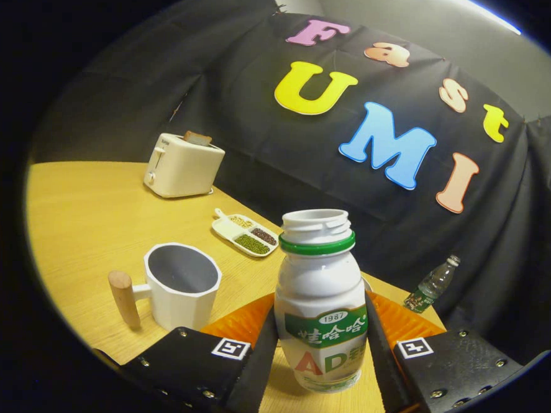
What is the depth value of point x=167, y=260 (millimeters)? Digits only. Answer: 183
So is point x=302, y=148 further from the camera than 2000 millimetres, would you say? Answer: no
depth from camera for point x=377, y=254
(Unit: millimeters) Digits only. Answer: 737
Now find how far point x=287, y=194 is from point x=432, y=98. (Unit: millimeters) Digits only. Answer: 852
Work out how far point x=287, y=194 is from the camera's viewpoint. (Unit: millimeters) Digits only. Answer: 836
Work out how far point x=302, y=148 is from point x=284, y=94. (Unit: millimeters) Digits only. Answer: 353
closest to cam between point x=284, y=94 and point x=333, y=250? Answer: point x=333, y=250
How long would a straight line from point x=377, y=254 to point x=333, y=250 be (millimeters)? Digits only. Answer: 780
